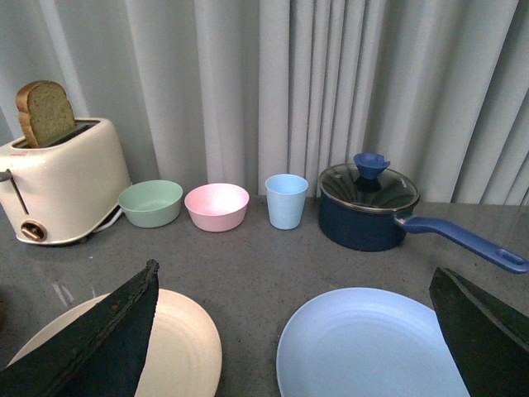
Operator: quick check: the light blue plate at <359, 342> left or right of the tool tip
Answer in JSON.
Robot: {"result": "right"}
Operator: The distance from the gripper fingertips to the cream plate at <184, 353> is what? (Unit: metres) Answer in JSON.
Robot: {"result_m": 0.315}
Operator: The light blue plate at <359, 342>: how far in front of the fingers, along the direction the hand points? (Unit: metres) Answer in JSON.
Robot: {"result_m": 0.176}
Operator: In the tool frame, what's the up-or-down component of the offset to the light blue plate at <359, 342> from the tool axis? (Unit: metres) Answer in JSON. Count up as positive.
Robot: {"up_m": -0.267}
